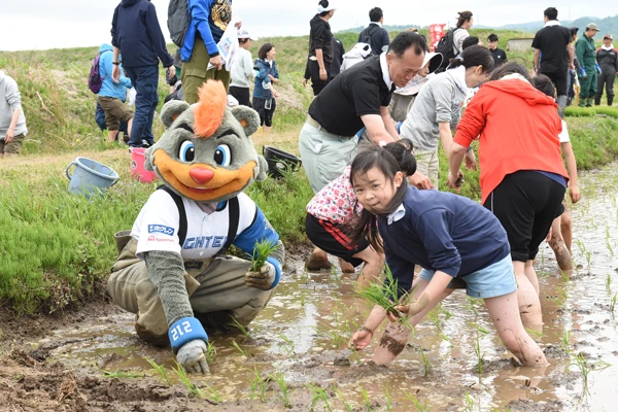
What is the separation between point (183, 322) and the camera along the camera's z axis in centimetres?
416

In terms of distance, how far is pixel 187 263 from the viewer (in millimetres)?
4711

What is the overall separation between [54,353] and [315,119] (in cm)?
273

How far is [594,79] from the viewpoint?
20.7 meters

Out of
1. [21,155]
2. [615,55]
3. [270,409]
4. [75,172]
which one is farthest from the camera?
[615,55]

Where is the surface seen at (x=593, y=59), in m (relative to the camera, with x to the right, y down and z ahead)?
(7.19, -3.70, 19.89)

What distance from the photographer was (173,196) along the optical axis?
14.6ft

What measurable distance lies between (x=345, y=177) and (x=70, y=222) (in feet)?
6.98

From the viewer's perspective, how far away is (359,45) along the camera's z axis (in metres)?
8.99

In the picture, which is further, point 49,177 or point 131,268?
point 49,177

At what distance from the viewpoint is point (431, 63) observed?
6.20m

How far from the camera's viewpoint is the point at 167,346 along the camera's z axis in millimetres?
4621

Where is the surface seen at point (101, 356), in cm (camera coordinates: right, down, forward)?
(-117, 85, 443)

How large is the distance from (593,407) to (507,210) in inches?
60.7

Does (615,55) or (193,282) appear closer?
(193,282)

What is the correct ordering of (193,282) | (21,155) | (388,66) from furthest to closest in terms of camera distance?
(21,155), (388,66), (193,282)

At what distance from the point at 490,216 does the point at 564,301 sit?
195cm

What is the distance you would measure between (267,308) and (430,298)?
79.3 inches

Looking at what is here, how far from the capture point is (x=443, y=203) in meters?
3.89

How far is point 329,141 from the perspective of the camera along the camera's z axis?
6.18 meters

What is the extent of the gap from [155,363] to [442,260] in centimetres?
163

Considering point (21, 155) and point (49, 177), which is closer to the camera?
point (49, 177)

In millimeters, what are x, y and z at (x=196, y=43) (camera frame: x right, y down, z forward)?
(-1105, -1589, 7723)
